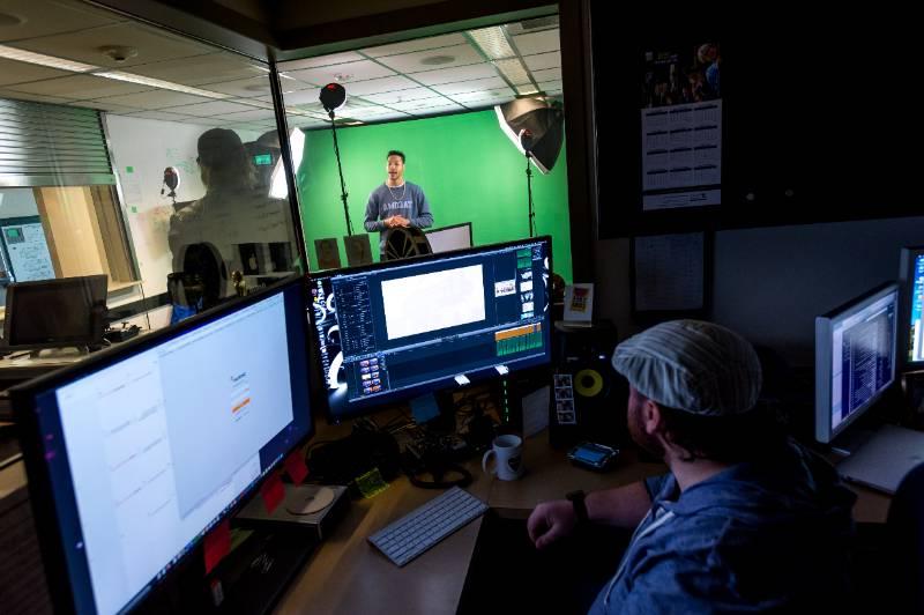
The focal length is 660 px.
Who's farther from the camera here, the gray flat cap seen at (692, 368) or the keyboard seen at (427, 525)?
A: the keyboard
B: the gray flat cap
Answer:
A
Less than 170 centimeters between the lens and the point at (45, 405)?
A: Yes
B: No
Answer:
A
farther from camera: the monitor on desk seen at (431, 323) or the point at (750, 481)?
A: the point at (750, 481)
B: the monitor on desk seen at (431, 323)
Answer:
B
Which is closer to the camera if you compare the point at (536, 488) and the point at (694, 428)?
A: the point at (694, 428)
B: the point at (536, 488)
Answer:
A
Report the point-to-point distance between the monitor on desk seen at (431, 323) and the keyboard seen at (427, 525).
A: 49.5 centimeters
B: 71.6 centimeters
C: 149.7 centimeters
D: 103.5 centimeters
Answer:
A
